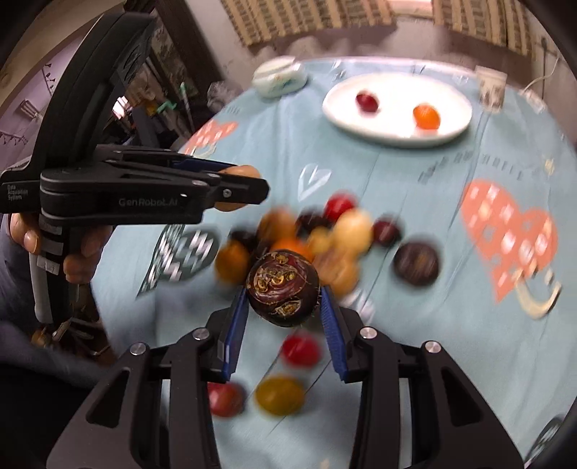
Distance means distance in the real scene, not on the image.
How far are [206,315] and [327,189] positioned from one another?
0.654 ft

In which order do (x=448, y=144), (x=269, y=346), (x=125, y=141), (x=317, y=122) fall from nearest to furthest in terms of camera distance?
1. (x=269, y=346)
2. (x=448, y=144)
3. (x=317, y=122)
4. (x=125, y=141)

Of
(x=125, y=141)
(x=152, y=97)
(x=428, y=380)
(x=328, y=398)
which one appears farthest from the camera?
(x=125, y=141)

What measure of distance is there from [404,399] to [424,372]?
112 millimetres

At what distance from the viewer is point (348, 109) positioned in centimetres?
33.3

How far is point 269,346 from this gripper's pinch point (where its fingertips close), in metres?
0.084

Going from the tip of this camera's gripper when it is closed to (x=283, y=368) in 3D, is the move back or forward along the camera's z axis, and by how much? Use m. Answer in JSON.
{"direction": "forward", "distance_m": 0.038}

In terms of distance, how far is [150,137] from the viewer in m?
1.645

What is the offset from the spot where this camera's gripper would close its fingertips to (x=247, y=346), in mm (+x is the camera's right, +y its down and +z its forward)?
(-37, 67, 59)

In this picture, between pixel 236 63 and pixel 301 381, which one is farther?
pixel 236 63

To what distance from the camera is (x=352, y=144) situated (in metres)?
0.285

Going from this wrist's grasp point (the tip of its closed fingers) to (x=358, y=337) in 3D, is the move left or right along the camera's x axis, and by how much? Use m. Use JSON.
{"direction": "right", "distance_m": 0.026}

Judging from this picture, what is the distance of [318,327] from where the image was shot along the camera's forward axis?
0.588ft

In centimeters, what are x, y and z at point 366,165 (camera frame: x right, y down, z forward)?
(10.1, -8.9, 25.7)

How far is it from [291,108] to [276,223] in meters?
0.314

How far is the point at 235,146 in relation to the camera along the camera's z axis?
1.273 ft

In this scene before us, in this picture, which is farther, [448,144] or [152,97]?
[152,97]

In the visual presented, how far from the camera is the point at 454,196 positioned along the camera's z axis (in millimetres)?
191

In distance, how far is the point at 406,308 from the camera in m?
0.161

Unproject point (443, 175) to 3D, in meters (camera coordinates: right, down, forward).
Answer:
(0.188, -0.072, 0.208)

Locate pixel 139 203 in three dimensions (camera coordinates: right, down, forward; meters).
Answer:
(-0.059, -0.013, 0.075)

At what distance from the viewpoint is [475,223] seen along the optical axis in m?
0.167

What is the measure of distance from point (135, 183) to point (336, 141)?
0.953ft

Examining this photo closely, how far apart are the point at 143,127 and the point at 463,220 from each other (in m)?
2.303

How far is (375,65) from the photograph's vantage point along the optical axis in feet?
1.419

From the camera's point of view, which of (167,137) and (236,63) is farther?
(167,137)

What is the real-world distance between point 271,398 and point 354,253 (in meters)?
0.140
